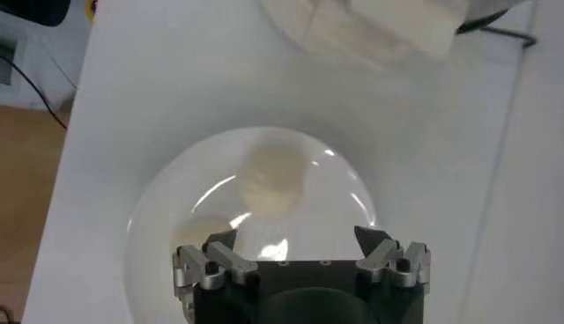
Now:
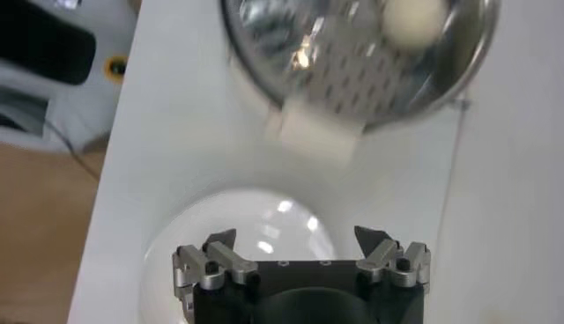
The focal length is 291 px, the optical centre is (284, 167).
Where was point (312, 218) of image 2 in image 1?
[348, 169]
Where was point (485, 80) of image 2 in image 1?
[552, 14]
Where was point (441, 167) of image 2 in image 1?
[495, 118]
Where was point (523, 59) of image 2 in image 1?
out of view
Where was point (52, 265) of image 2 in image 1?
[28, 239]
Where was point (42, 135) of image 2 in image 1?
[11, 82]
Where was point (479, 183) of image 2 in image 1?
[538, 139]
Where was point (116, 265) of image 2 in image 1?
[94, 221]
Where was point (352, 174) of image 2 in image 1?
[394, 119]
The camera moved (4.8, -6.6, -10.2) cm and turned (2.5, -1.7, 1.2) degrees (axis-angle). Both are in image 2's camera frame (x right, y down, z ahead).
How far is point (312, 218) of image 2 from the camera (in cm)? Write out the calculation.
Same point in image 1: (348, 169)
Lens distortion: small
Without the rotation = (348, 169) rotated by (-2.5, 1.7, -1.2) degrees = (357, 180)
Disparity in x = 357 - 312 = 45 px
Pixels from centre = 357 - 284 = 73 px
Depth = (focal length × move right - pixels from centre × move ahead) / disparity = (291 × 4.8 - 73 × (-10.2)) / 45 = (1396.8 - (-744.6)) / 45 = 2141.4 / 45 = 47.6 cm
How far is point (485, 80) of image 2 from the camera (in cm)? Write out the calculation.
Same point in image 1: (552, 14)
Lens distortion: small
Without the rotation = (552, 14) rotated by (-2.5, 1.7, -1.2) degrees = (559, 20)
Disparity in x = 559 - 485 = 74 px
Pixels from centre = 559 - 284 = 275 px
Depth = (focal length × move right - pixels from centre × move ahead) / disparity = (291 × 4.8 - 275 × (-10.2)) / 74 = (1396.8 - (-2805)) / 74 = 4201.8 / 74 = 56.8 cm
